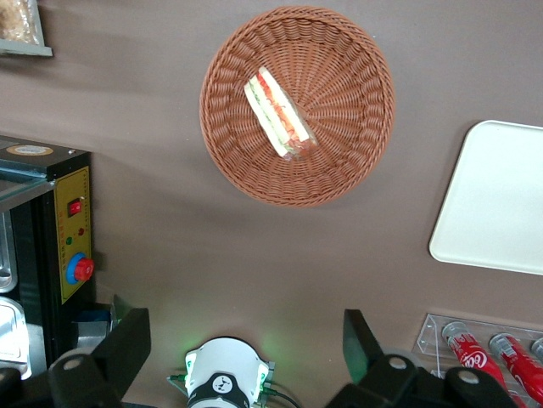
Input: distance camera the spot at [231, 70]
Output: Roughly 49.9 centimetres.
Input: depth from camera for the spot at [486, 47]
Output: Depth: 50.3 centimetres.
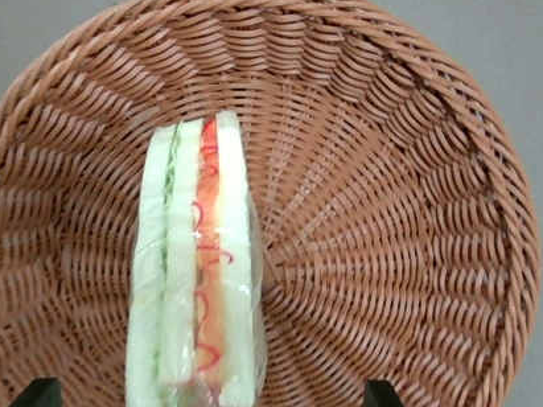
Input: distance camera the spot at [305, 311]
Output: Roughly 29.3 centimetres.
Input: depth from camera for the spot at [352, 24]
Output: Depth: 24.0 centimetres.
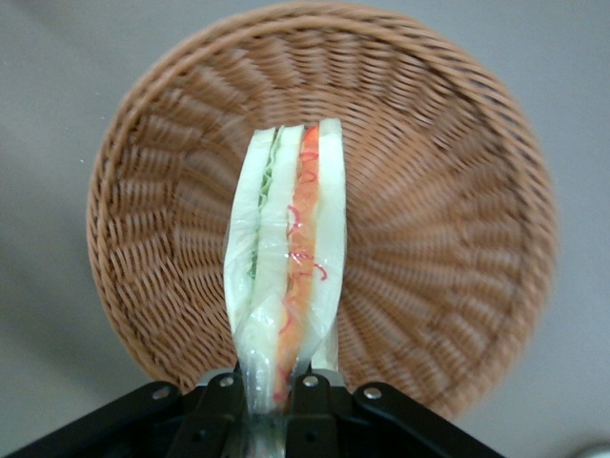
Input: distance camera the spot at [10, 218]
Output: Roughly 30.6 centimetres.
Input: depth from camera for the spot at [496, 205]
Output: Depth: 22.8 centimetres.
